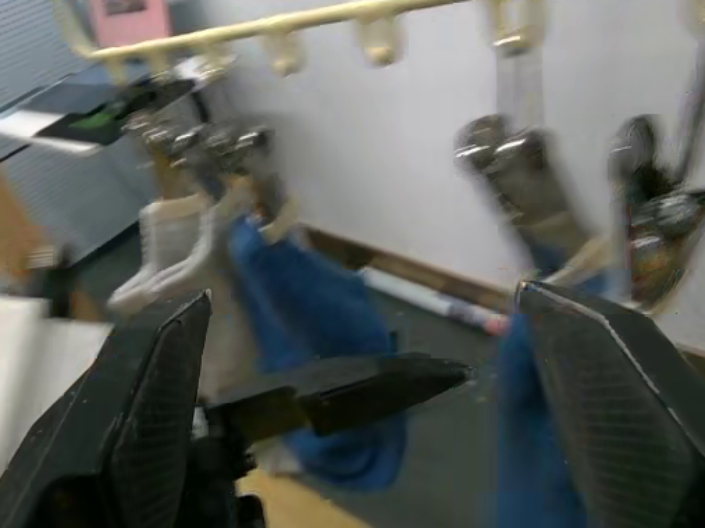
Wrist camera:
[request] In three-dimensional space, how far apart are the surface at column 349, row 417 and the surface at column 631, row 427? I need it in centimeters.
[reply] 9.2 cm
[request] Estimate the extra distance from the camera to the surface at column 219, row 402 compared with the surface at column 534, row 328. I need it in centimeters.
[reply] 4.7 cm
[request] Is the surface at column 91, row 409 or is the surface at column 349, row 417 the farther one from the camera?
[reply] the surface at column 349, row 417
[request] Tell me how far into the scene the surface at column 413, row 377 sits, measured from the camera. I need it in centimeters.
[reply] 15.5 cm
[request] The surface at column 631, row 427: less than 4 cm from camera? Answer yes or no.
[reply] no
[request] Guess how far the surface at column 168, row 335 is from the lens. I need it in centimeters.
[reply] 8.2 cm
